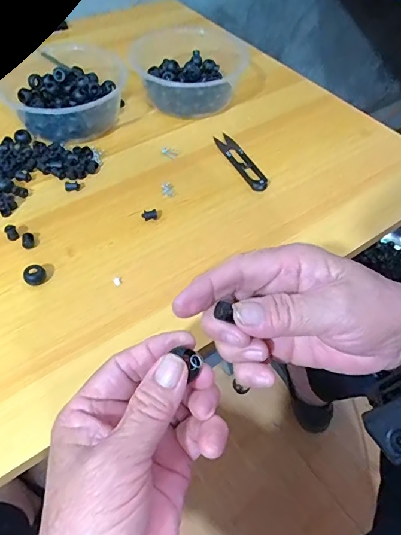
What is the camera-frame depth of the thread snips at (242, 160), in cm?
44.5
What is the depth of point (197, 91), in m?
0.499
